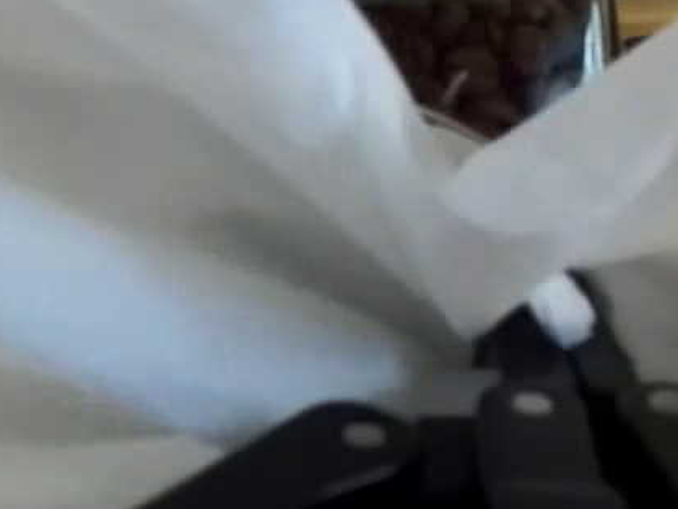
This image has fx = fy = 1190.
Distance of point <404, 410> from the lens? [cm] No need to be exact. Answer: About 15 centimeters
Is point <465, 278> or point <382, 438> the nearer one? Answer: Point <382, 438>
Looking at this photo, what's the depth of point <551, 399>? [cm] No need to be exact. Answer: About 13 centimeters
Is point <314, 301> farther from the camera than point <213, 478>, or is it the other way around? Answer: Point <314, 301>
Checking: how far is point <591, 246> from my camera right now? [cm] No need to be exact. Answer: About 15 centimeters
